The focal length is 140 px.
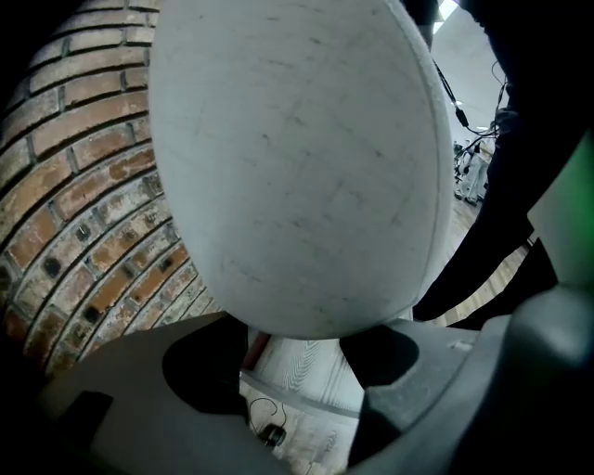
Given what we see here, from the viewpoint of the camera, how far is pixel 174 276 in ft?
0.935

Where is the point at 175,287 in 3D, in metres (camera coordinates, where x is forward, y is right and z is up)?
(0.291, -0.315, -0.125)

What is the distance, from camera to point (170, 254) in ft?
0.893

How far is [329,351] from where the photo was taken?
0.703ft

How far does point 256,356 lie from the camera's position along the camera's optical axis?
209 mm

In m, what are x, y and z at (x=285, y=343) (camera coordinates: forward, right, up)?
(0.231, -0.021, -0.198)

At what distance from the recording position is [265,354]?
214 millimetres

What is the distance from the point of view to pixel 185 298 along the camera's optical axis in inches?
12.53

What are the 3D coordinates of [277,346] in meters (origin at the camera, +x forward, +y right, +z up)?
(0.227, -0.037, -0.202)

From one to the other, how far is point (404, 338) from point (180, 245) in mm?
422

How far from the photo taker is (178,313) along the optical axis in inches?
11.69

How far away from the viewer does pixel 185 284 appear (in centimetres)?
31.7

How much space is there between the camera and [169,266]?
27.2cm
